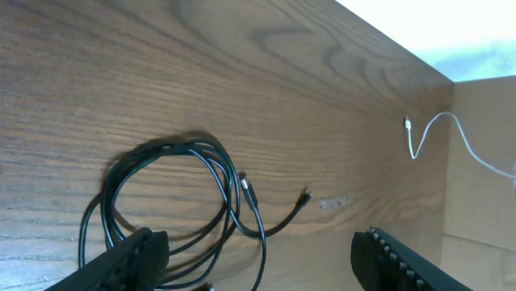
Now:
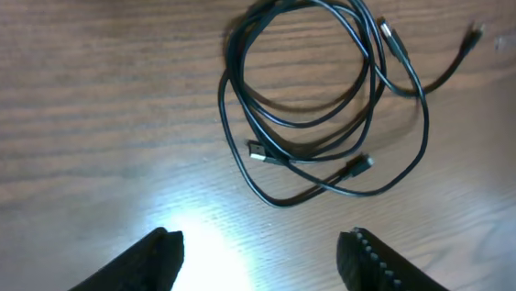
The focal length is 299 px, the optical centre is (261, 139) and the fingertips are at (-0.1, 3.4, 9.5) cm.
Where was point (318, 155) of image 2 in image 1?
[167, 283]
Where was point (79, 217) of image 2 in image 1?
out of view
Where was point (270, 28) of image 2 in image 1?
[152, 166]
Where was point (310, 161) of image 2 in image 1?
[158, 288]
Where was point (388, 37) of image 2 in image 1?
[245, 189]
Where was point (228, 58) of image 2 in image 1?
[105, 185]
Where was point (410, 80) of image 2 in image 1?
[256, 224]
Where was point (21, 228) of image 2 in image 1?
out of view
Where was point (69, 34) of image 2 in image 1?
out of view
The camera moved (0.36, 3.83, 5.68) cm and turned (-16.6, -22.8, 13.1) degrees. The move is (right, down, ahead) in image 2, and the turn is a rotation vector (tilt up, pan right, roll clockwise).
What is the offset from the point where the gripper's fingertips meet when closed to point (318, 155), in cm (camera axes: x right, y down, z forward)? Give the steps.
Match in image 1: (167, 283)
Lens distortion: small
Without the rotation = (167, 283) rotated by (16.6, 22.8, -13.1) degrees = (313, 187)
Parallax in y = 187 − 155 = 32 px
Pixels from centre = 187 − 139 = 48 px
Depth = (focal length × move down − pixels from centre × move ahead) ÷ parallax = (299 × 3.83 − 48 × 5.68) ÷ 32 = (1145.17 − 272.64) ÷ 32 = 872.53 ÷ 32 = 27.3 cm
Right of the camera = (x − centre x) × depth ÷ focal length = (318 − 261) × 27.3 ÷ 299 = 5.2 cm
Down from the camera = (y − centre y) × depth ÷ focal length = (155 − 139) × 27.3 ÷ 299 = 1.5 cm
From the fingertips = (right, down, depth) − fingertips = (5.2, 1.5, 27.3) − (-0.1, 3.4, 9.5) = (5.3, -1.9, 17.8) cm
Would the fingertips close on that exact spot? no
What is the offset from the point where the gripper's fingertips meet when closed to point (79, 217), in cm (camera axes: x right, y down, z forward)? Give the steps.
Match in image 1: out of view, so can't triangulate
Estimated depth ≈ 21.3 cm
Right of the camera ≈ -13.2 cm
Down from the camera ≈ 5.6 cm
From the fingertips = (right, down, depth) − fingertips = (-13.2, 5.6, 21.3) − (-0.1, 3.4, 9.5) = (-13.1, 2.2, 11.8) cm
Would the fingertips close on that exact spot? no
